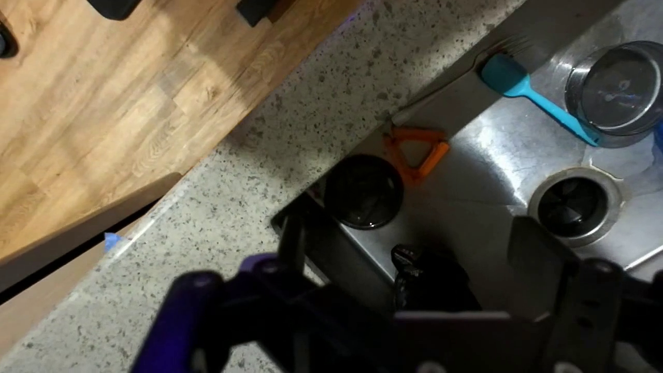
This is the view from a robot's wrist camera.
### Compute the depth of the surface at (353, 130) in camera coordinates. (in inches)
14.0

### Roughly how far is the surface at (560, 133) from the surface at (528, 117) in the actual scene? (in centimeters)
4.6

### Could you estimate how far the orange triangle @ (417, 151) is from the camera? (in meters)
0.511

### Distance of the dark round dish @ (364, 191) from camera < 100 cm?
Yes.

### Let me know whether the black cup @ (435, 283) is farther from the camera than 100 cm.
No.

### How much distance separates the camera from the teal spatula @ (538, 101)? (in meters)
0.474

